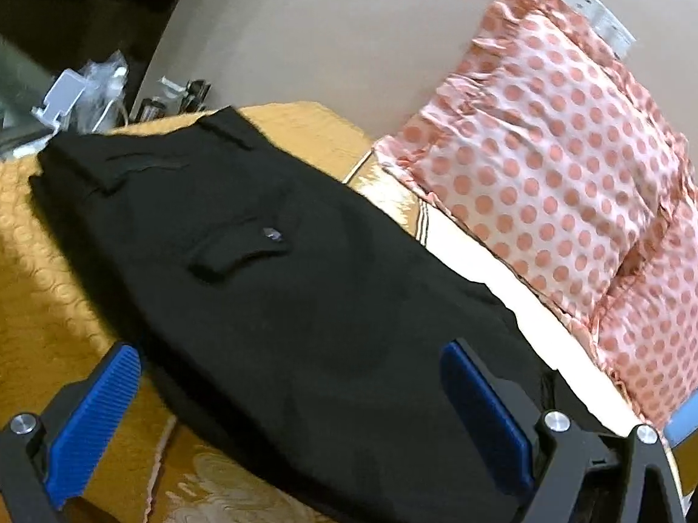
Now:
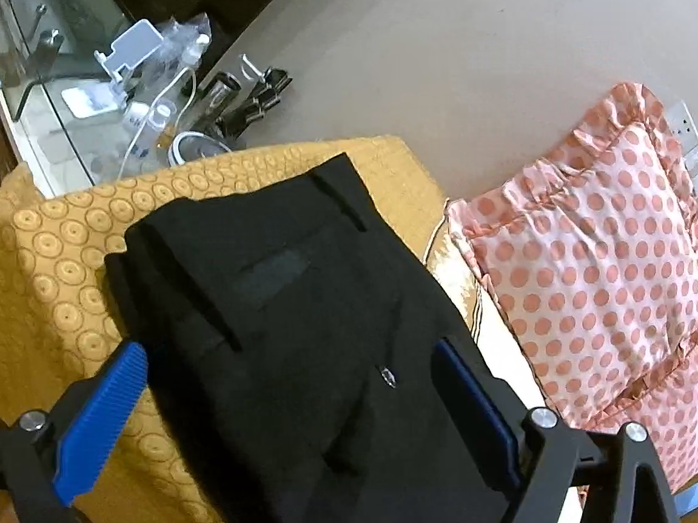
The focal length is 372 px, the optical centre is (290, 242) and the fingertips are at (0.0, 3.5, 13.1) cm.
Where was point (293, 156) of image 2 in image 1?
[185, 120]
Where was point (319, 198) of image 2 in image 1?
[200, 134]
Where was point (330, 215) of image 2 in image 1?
[212, 142]
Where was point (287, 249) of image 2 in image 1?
[165, 158]
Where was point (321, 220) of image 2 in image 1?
[202, 145]
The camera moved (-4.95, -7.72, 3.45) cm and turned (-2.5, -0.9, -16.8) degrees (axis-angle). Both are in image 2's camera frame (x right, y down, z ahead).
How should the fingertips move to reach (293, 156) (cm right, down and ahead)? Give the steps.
Same point in image 1: (185, 120)
Lens distortion: too large to triangulate
Estimated depth ≈ 25.9 cm
Right of the camera = (x − centre x) × depth / focal length = (293 − 290) × 25.9 / 372 = 0.2 cm
Down from the camera = (y − centre y) × depth / focal length = (156 − 242) × 25.9 / 372 = -6.0 cm
Offset = (right, down, depth) − fingertips = (0.2, -6.0, 25.9) − (0.0, 3.5, 13.1) = (0.2, -9.5, 12.8) cm
Between the fingers? no
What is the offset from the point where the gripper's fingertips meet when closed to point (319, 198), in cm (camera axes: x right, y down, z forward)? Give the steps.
Same point in image 1: (200, 134)
Lens distortion: too large to triangulate
Estimated depth ≈ 21.7 cm
Right of the camera = (x − centre x) × depth / focal length = (319 − 290) × 21.7 / 372 = 1.7 cm
Down from the camera = (y − centre y) × depth / focal length = (198 − 242) × 21.7 / 372 = -2.6 cm
Offset = (right, down, depth) − fingertips = (1.7, -2.6, 21.7) − (0.0, 3.5, 13.1) = (1.7, -6.1, 8.6) cm
Between the fingers? no
